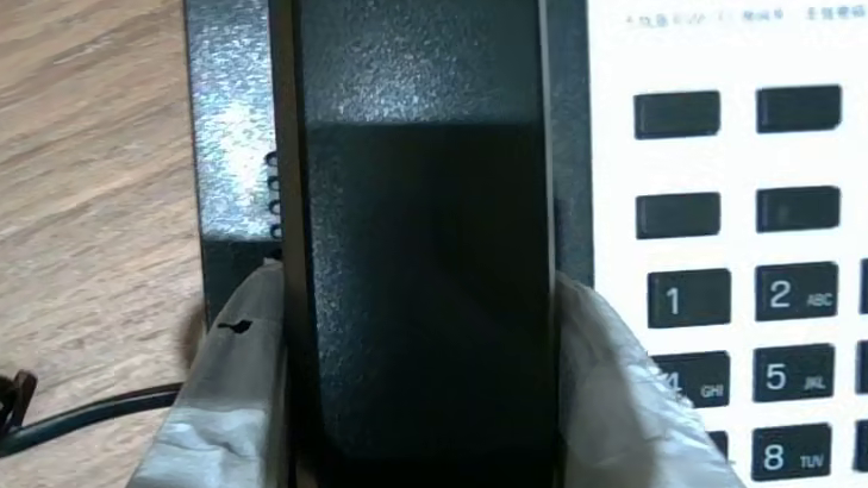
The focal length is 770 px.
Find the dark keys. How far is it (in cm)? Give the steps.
Position in the image: (784, 298)
Opposite edges: (756, 294), (836, 288)
Size in the image = sqrt((836 - 756)**2 + (294 - 288)**2) = 80 px
Physical size ~ 1.5 cm
Depth = focal length * physical size / size in the image = 770 * 1.5 / 80 = 14.4 cm
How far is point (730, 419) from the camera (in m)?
0.141
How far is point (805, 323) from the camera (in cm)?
14.1
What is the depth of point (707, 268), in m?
0.139
